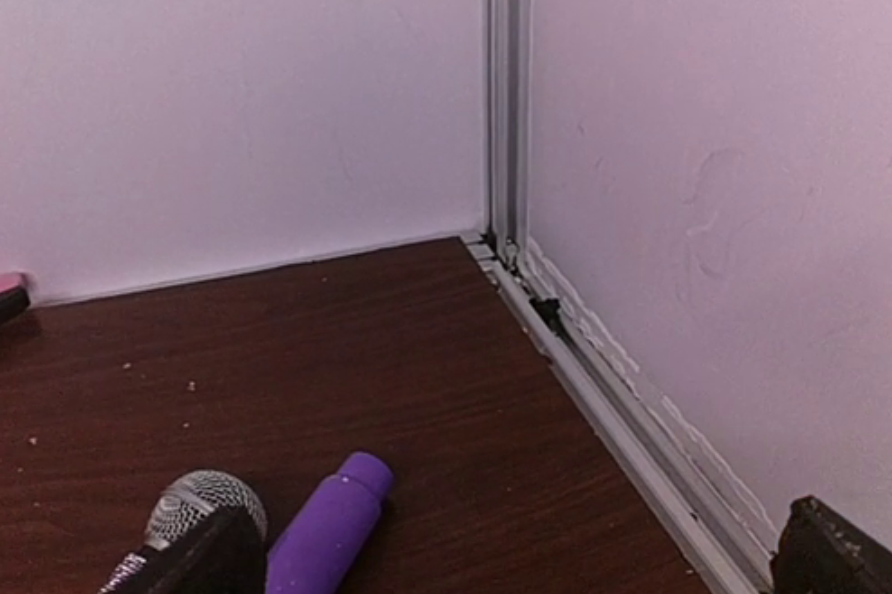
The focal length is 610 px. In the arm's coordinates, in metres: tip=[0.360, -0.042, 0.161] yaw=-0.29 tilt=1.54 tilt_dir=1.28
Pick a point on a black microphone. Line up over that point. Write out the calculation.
Black microphone: at (201, 493)
Where the gripper would land: below the picture
Offset right in the picture ≈ -0.132 m
Offset up in the picture ≈ 0.086 m
Picture right, in the arm's axes = (cos(yaw), sin(yaw)) = (cos(-0.29), sin(-0.29)) = (0.958, -0.286)
Picture up, in the arm's axes = (-sin(yaw), cos(yaw)) = (0.286, 0.958)
Move = offset right × picture right + offset up × picture up = -0.132 × (0.958, -0.286) + 0.086 × (0.286, 0.958) = (-0.102, 0.120) m
Goal = tip + move = (0.360, -0.042) + (-0.102, 0.120) = (0.258, 0.078) m
Distance to move = √((-0.102)² + 0.120²) = 0.157 m
Lined up before the move (within 0.02 m)? 0.157 ≥ 0.02, so no
